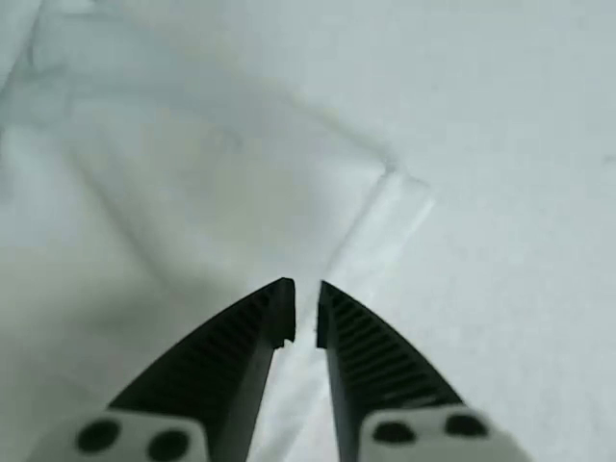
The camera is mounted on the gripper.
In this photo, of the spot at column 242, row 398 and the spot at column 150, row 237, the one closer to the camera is the spot at column 242, row 398.
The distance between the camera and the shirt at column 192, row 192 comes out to 18.5cm.
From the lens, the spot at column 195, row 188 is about 18.5cm away.
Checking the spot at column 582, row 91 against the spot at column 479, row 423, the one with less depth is the spot at column 479, row 423.
